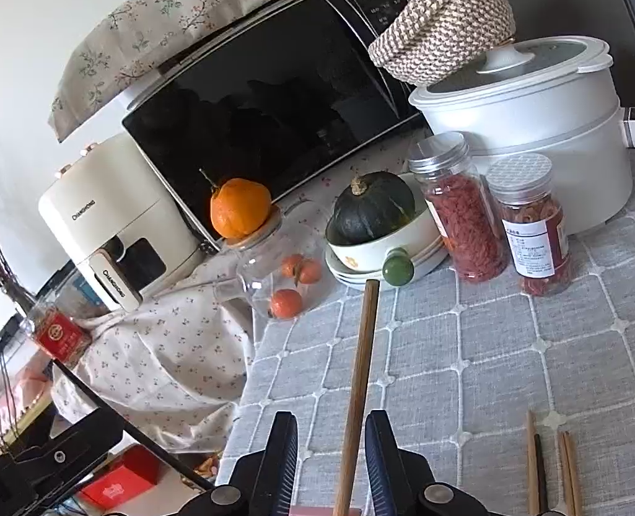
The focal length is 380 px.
Quick one: the spot at (x=212, y=168) or the spot at (x=131, y=426), which is farther out from the camera? Answer: Looks like the spot at (x=212, y=168).
Let me know the depth of the spot at (x=330, y=116). Answer: 53.8 centimeters from the camera.
For this photo, is the spot at (x=61, y=465) or the spot at (x=435, y=196) closer to the camera? Answer: The spot at (x=61, y=465) is closest.
For this image, determine the depth of the spot at (x=627, y=464). Answer: About 15.3 centimeters from the camera.
Distance from the spot at (x=627, y=464) to the spot at (x=61, y=465)? Answer: ~30.8 centimeters
Straight-line distance, the spot at (x=330, y=116) to the spot at (x=183, y=412)? Answer: That's roughly 57.7 centimeters.
The spot at (x=183, y=412) is how far from the camera? Answer: Estimated at 65.0 centimeters.
